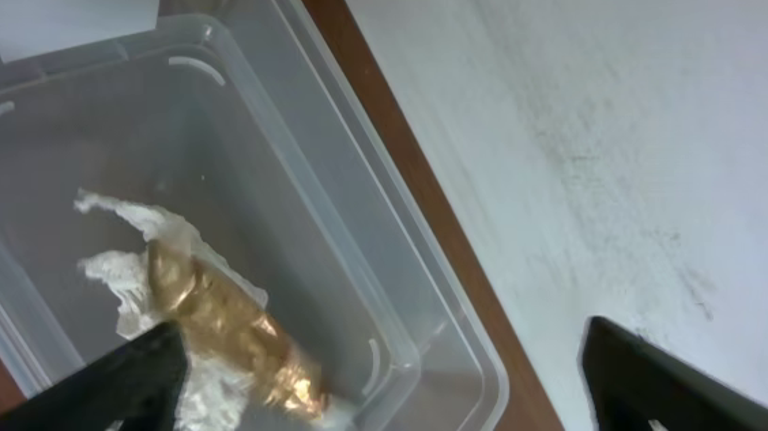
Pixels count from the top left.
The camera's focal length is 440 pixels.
Prompt: If you push the white paper at (61, 10) toward the centre of the photo, on which side of it are you, left or right?
Response: left

Prompt: Suppose the robot wants the gold-brown wrapper to leave its view as fast as possible. Should it rotate the camera left or right?
Response: right

